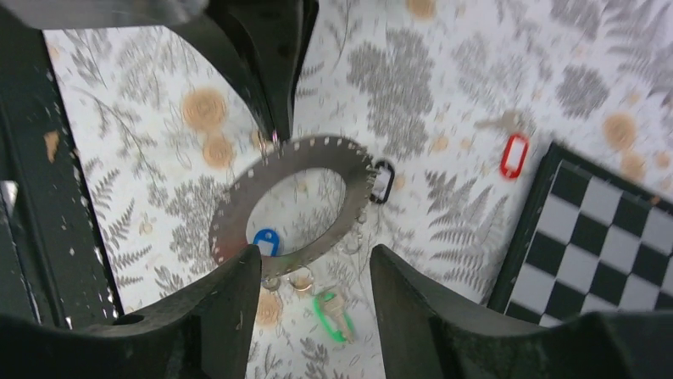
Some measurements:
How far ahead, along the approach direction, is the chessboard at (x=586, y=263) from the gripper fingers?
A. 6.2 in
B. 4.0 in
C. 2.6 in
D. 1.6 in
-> B
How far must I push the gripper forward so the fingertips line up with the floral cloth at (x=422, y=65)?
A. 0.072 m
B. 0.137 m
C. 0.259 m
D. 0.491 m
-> C
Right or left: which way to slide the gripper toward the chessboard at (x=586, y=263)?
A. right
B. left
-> A
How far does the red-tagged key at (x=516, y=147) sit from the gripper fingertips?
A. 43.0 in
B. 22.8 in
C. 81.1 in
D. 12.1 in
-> D
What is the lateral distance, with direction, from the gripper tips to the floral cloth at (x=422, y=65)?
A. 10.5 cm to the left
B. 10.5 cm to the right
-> B
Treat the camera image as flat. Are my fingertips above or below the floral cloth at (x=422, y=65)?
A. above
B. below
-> B
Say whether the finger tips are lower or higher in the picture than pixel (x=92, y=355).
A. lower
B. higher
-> B
